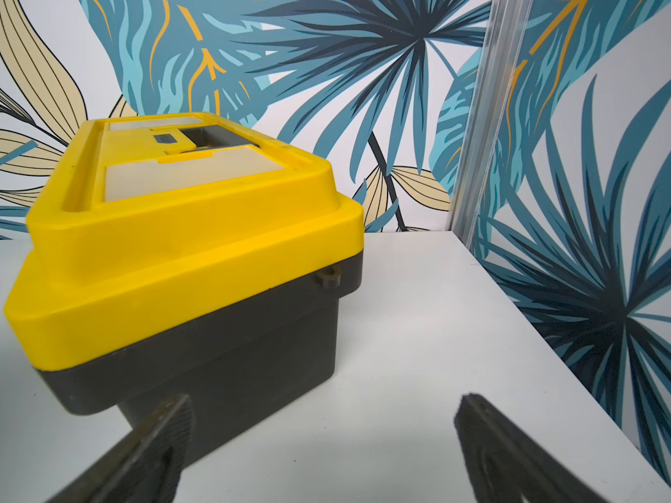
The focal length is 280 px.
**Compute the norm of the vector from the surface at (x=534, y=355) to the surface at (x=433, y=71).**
Somewhere around 0.373 m.

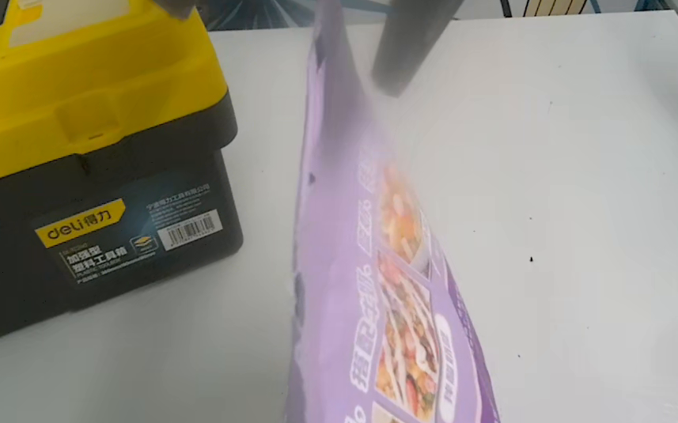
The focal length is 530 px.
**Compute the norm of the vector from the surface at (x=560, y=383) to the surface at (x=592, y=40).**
Somewhere around 0.363 m.

